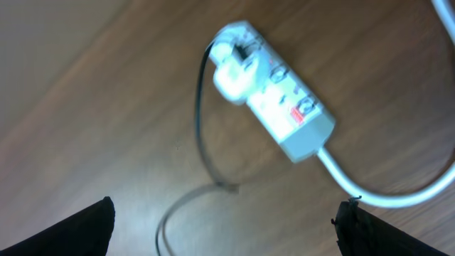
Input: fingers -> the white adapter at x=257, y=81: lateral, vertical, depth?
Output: 3.7 cm right, 0.6 cm up, 20.5 cm forward
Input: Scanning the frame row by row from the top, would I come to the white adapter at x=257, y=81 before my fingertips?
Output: yes
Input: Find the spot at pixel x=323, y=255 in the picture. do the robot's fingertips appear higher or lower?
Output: higher
